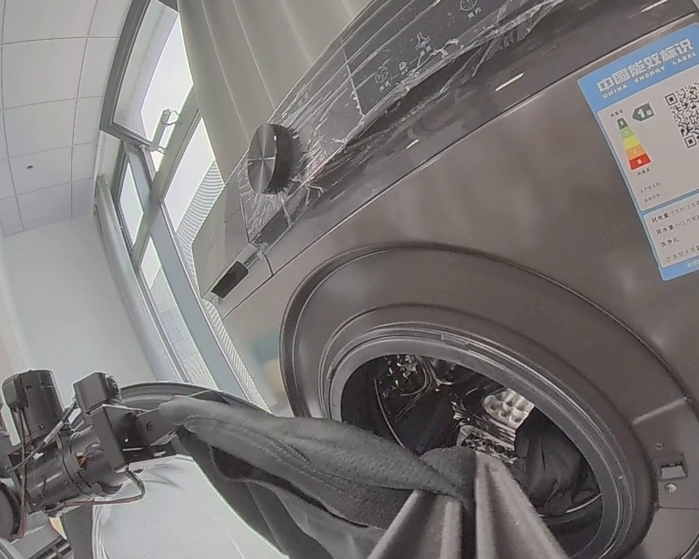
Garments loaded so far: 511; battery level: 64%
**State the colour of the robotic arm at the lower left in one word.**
Black

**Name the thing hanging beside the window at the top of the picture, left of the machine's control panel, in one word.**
Curtain

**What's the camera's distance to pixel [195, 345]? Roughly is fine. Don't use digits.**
two hundred seventy-three centimetres

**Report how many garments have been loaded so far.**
511 garments have been loaded so far.

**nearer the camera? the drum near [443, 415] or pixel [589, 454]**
pixel [589, 454]

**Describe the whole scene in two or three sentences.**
A front-loading washing machine with an open door stands near a window, with dark cloth in and hanging out of its opening. A black robotic arm at the lower left is holding part of the cloth, and the tips of a gripper show at the bottom edge. Clear plastic film still covers the control panel, and an energy label is stuck on the front.

